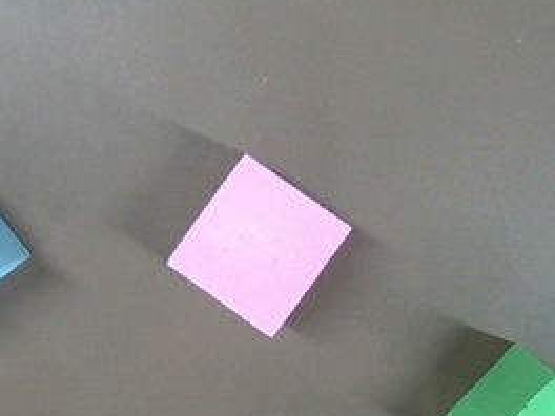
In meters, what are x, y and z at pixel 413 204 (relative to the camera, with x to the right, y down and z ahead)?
(0.070, -0.002, 0.437)

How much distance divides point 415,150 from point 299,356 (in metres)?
0.125

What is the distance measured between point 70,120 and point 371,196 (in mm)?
164

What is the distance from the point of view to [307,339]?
0.441 meters

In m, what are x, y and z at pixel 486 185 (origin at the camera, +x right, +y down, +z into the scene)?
(0.107, -0.012, 0.437)

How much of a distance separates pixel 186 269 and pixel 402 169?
13.2cm

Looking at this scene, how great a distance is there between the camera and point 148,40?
0.425 m

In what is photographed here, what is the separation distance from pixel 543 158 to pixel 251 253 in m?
0.168

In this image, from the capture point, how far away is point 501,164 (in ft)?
1.433

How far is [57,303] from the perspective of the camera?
0.434 meters

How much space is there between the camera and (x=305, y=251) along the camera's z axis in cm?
37.6

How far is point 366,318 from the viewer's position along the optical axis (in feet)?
1.446

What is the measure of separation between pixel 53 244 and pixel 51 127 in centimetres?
6.3

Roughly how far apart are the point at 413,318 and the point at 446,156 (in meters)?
0.087

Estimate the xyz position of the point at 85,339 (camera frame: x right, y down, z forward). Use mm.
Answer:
(-105, 71, 436)

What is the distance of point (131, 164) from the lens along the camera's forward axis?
43.0cm

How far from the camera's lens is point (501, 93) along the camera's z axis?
43.4 cm

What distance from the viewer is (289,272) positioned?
37.7cm
